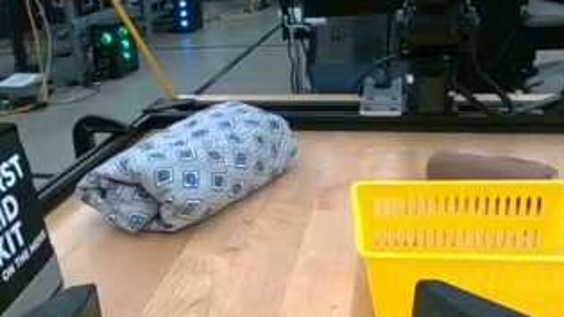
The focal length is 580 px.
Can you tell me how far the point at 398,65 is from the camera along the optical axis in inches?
30.92

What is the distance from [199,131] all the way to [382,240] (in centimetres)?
21.5

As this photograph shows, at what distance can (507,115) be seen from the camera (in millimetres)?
723

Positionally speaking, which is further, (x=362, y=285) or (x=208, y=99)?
(x=208, y=99)

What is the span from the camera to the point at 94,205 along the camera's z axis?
50.7 cm

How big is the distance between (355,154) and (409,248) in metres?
0.229

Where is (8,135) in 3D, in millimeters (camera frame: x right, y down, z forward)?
(-184, -16, 370)

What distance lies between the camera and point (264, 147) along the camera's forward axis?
23.00 inches

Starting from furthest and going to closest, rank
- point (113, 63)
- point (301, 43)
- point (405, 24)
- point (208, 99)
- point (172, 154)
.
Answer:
point (113, 63)
point (301, 43)
point (208, 99)
point (405, 24)
point (172, 154)

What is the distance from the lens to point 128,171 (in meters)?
0.486

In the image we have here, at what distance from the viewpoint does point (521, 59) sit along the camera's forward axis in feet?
3.720

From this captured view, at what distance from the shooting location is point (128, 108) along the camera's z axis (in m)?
3.846

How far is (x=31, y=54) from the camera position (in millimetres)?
4639

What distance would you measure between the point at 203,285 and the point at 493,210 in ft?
0.720

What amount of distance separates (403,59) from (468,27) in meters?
0.081

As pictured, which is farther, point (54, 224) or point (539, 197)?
point (54, 224)

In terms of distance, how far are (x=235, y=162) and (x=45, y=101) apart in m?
4.057

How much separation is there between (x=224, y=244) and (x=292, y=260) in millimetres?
63

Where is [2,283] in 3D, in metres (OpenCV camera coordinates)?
(-0.169, 0.076, 0.329)

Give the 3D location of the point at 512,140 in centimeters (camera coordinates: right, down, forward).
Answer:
(25.8, -1.9, 69.9)

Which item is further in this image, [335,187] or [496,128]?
[496,128]

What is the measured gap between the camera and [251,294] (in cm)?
41.2

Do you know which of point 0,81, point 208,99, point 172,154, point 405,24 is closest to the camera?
point 172,154
